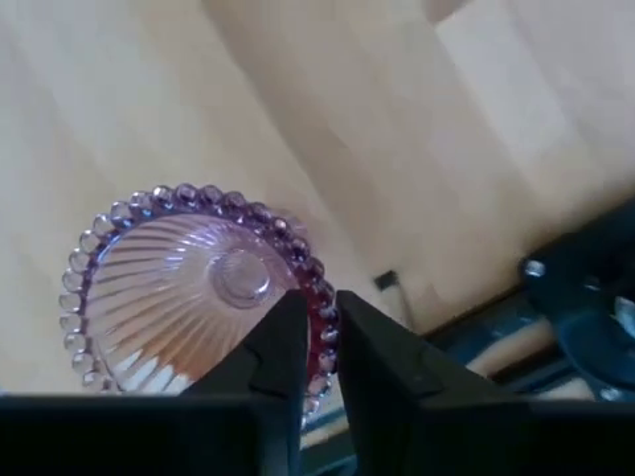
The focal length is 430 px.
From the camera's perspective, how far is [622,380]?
30.7cm

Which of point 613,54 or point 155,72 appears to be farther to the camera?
point 613,54

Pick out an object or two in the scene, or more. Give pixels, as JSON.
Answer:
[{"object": "mauve glass candle stick holder", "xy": [181, 298]}]

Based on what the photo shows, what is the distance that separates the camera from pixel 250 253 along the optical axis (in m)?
0.128

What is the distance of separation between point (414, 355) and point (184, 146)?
143 mm

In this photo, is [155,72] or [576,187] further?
[576,187]

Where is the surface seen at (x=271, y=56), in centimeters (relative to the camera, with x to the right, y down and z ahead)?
(-3.4, -13.2, 30.9)

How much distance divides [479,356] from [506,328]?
0.027 meters

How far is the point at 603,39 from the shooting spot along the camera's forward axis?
0.966ft

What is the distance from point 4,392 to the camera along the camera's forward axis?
210 mm

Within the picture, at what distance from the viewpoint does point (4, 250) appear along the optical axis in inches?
7.69

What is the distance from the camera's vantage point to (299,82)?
31.1cm

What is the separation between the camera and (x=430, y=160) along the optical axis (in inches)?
12.44

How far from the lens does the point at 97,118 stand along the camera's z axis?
0.591 ft

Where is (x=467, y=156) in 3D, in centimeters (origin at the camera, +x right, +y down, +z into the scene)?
(10.6, -5.8, 31.4)

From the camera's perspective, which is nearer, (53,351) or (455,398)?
(455,398)

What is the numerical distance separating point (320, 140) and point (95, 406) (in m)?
0.299

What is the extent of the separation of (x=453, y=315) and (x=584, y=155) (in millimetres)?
144
